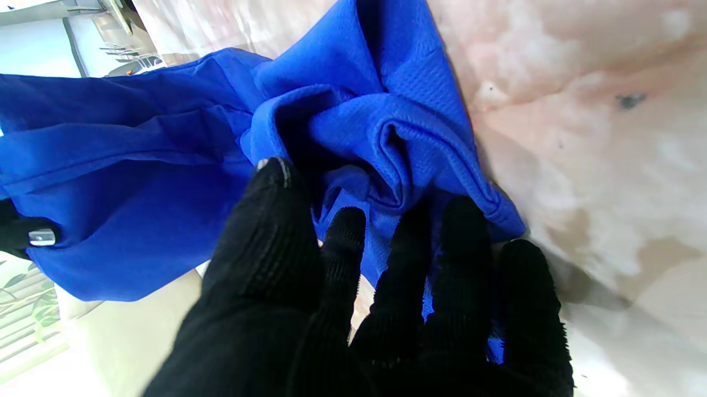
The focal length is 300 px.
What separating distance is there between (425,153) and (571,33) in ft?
0.188

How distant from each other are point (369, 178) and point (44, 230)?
25.9 centimetres

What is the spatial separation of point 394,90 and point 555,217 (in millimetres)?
74

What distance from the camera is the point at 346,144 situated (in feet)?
0.415

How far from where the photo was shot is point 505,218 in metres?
0.116

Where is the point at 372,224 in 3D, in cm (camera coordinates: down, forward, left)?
(1.1, 16.5, -0.9)

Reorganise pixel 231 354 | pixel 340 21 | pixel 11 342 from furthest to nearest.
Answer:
pixel 11 342, pixel 340 21, pixel 231 354

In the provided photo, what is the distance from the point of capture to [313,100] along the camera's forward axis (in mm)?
125

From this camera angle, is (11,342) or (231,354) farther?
(11,342)

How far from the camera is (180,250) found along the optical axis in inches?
10.54

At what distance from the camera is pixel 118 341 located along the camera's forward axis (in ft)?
1.636

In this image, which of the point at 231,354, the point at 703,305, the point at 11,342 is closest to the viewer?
the point at 231,354

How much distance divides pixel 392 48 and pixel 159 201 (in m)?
0.232

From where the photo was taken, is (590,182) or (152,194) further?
(152,194)

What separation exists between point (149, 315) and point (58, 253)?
0.372 metres

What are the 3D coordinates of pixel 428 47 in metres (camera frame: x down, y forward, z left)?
(-0.055, 0.105, -0.025)

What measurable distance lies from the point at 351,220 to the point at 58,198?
0.738 feet

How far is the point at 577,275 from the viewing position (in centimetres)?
10.7

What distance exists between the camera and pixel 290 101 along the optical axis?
0.399 ft

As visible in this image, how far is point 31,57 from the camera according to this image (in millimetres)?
1728

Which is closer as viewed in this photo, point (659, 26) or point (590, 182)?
point (659, 26)

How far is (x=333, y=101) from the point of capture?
12.8cm

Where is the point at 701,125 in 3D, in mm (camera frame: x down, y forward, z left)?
(-17, 64, -76)
